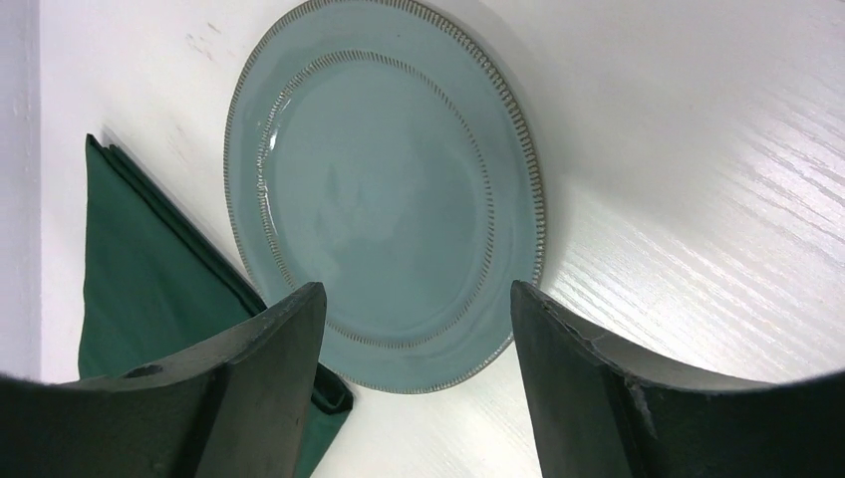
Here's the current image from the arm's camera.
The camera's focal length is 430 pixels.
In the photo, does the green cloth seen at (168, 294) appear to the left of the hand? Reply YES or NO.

YES.

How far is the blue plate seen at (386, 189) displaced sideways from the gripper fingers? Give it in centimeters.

Just about 1.8 centimeters to the left.

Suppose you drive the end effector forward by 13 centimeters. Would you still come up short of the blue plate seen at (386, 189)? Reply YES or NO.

NO.

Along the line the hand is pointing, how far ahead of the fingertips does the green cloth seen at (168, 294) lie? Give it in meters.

About 0.135 meters.

